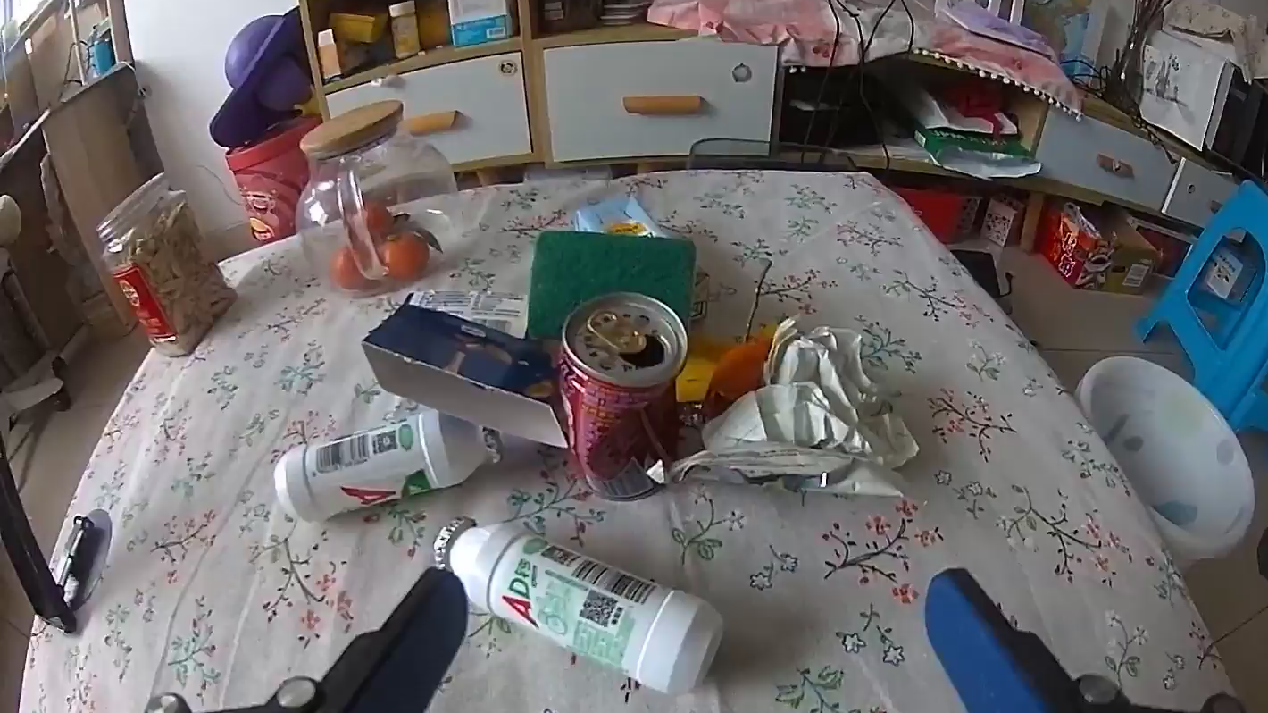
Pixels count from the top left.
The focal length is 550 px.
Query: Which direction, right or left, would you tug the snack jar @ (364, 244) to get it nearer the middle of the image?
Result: right
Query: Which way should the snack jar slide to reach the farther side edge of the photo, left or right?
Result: right
